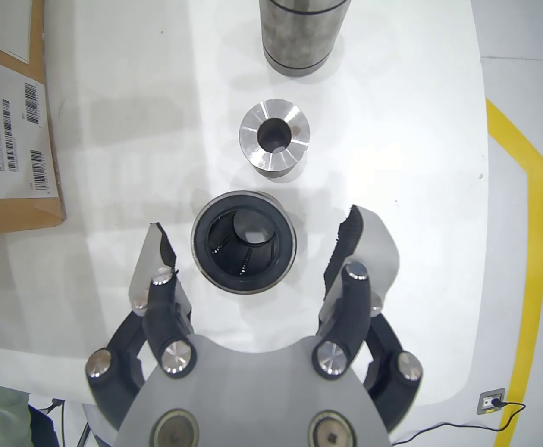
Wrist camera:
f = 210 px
What distance separates the surface at 324,207 from the camera (m)?
0.161 m.
Out of the surface at 359,182 and the small steel bushing located at 273,143, which is closer in?
The small steel bushing located at 273,143.
How far away from the viewer does the surface at 296,206 sit (m)?
0.162 m.
